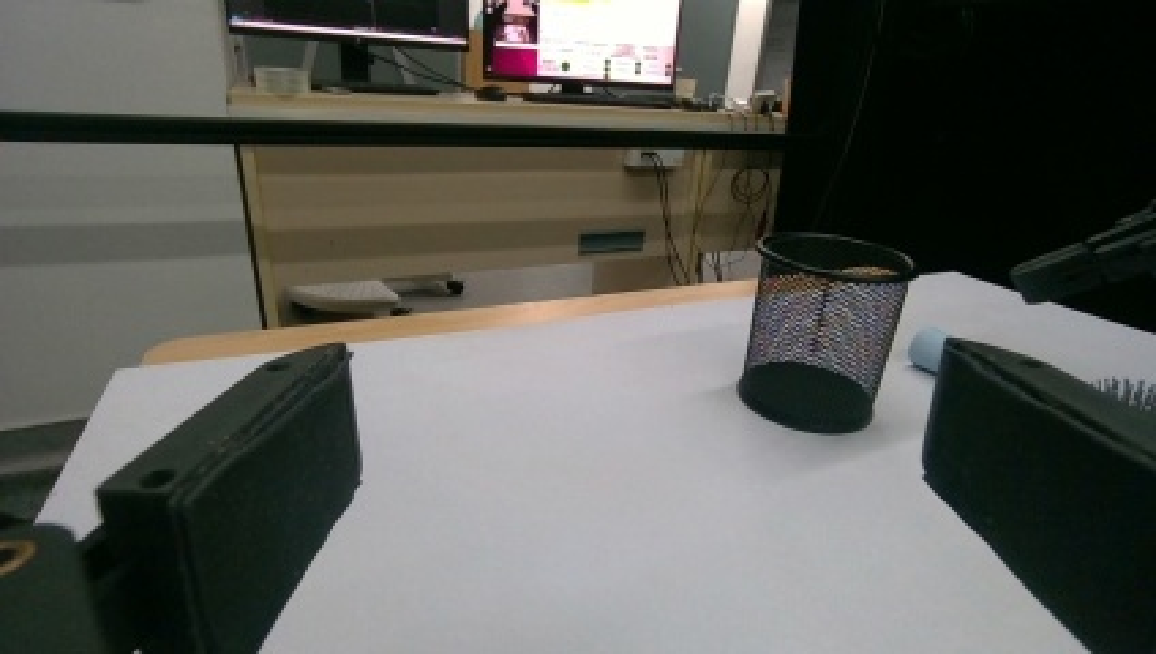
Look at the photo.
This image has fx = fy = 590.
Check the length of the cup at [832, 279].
5.0 in end to end.

